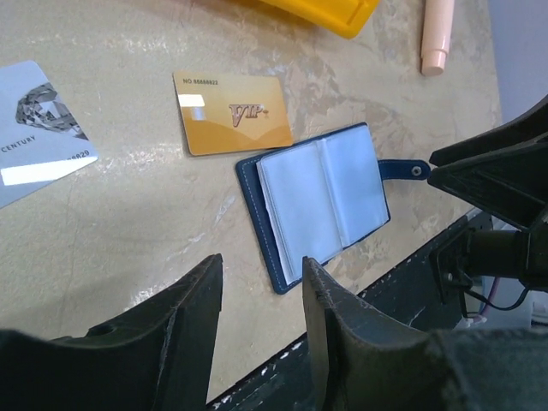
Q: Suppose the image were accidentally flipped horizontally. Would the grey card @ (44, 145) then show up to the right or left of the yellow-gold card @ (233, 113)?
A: right
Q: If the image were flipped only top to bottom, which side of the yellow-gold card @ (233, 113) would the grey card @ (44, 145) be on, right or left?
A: left
